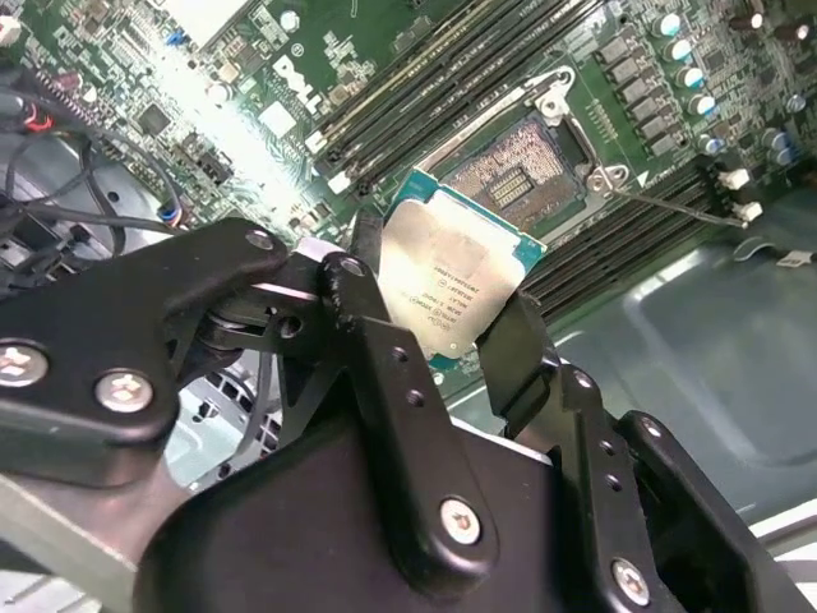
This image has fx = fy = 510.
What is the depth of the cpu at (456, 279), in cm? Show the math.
True size ≈ 4.3 cm
Edge pixels: (384, 224), (498, 312)
Size in pixels = √((498 − 384)² + (312 − 224)²) = 144 px
Distance = focal length × true size ÷ size in pixels = 510 × 4.3 ÷ 144 = 15.2 cm
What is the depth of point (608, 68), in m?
0.230
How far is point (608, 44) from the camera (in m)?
0.224
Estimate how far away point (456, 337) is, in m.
0.155
